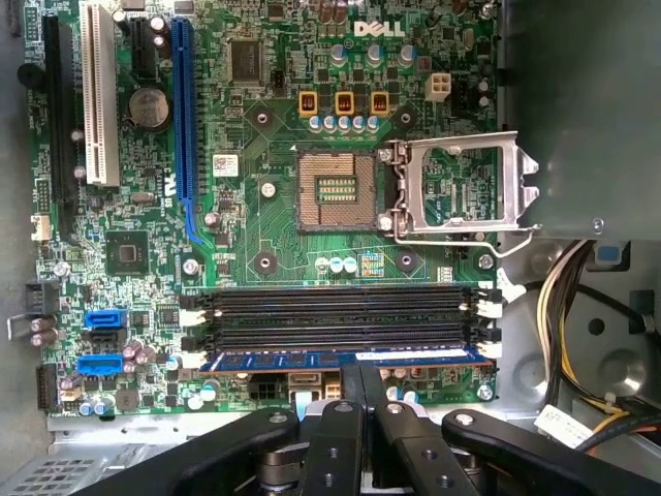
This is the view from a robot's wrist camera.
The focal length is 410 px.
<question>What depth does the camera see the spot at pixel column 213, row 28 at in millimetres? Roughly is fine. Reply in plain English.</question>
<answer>The spot at pixel column 213, row 28 sits 209 mm from the camera.</answer>
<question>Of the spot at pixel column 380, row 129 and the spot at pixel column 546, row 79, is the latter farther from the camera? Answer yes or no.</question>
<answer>no</answer>
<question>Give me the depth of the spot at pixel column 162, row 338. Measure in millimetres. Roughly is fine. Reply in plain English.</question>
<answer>The depth at the spot at pixel column 162, row 338 is 216 mm.</answer>
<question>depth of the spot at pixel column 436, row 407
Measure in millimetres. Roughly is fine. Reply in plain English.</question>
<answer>The range from the camera to the spot at pixel column 436, row 407 is 229 mm.</answer>
